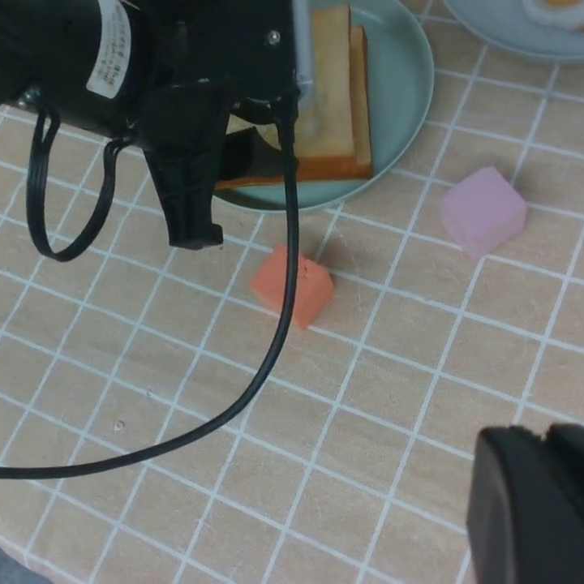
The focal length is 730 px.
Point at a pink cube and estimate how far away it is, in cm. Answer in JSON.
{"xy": [481, 205], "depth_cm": 42.5}
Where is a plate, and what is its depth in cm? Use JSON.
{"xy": [398, 45], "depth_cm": 50.7}
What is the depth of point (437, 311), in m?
0.45
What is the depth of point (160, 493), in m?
0.45
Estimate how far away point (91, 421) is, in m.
0.48
